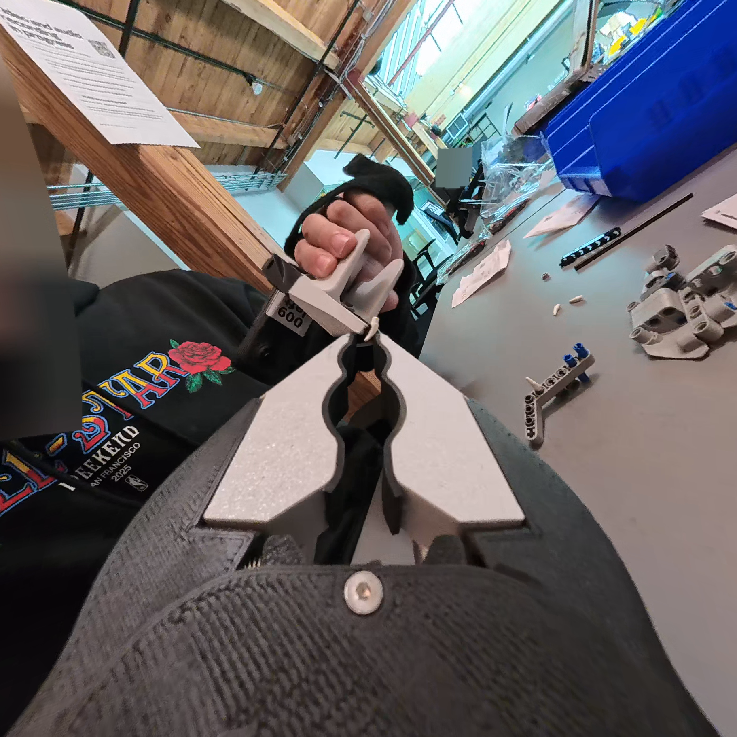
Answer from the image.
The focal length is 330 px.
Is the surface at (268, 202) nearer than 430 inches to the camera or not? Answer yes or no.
Yes.
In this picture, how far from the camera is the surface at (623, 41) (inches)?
123.2 inches.
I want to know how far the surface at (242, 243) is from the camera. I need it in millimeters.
863 millimeters.
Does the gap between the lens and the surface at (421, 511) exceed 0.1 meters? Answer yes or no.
No.
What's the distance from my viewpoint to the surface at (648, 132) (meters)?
0.301 meters.
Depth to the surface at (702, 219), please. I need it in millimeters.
245 millimeters.
